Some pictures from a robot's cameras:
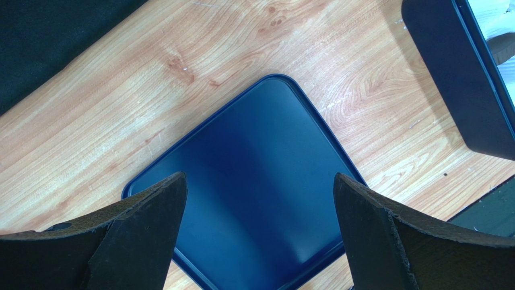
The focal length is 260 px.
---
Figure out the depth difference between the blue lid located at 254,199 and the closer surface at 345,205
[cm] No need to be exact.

12

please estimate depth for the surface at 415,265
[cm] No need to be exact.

7

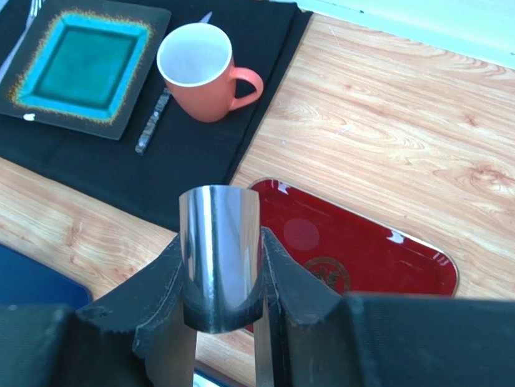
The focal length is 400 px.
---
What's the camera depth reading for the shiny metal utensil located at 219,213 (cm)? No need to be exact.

11

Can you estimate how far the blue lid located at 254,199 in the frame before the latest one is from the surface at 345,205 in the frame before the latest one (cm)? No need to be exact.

13

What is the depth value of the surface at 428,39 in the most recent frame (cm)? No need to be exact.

55

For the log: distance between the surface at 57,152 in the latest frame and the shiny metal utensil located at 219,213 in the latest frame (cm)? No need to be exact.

47

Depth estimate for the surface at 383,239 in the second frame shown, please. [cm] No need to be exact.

46

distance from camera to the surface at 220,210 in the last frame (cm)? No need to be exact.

11

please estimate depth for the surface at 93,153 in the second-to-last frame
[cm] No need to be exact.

22

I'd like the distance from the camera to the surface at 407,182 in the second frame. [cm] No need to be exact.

48

